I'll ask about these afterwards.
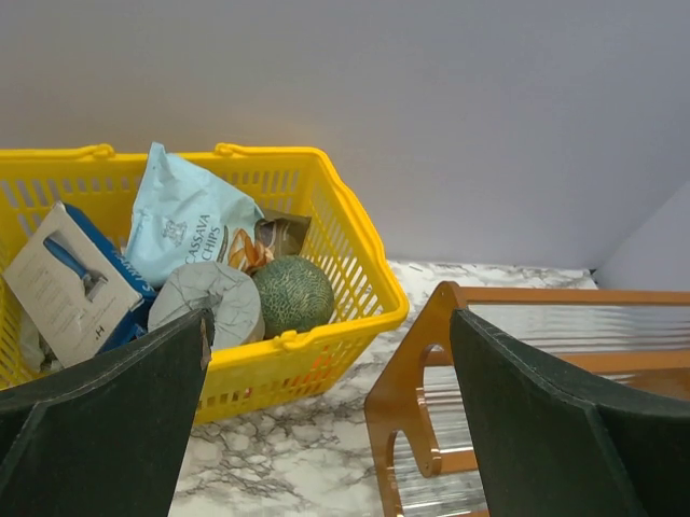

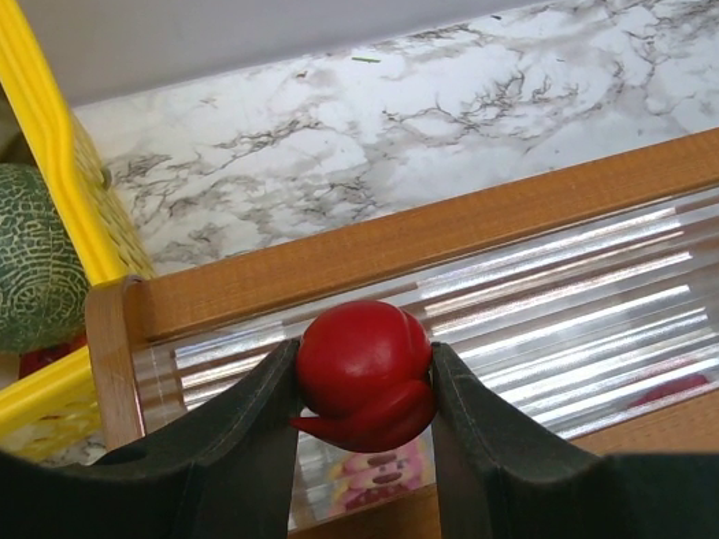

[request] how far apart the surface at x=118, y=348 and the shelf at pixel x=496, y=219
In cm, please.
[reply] 12.1 cm
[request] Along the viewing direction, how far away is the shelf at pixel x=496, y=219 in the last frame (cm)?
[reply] 17.7 cm
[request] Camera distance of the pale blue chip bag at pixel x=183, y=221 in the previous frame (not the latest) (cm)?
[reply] 51.3 cm
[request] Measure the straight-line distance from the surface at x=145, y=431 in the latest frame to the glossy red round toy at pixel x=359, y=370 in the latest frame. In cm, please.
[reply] 6.6 cm
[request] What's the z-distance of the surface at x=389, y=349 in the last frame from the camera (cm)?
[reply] 12.1 cm
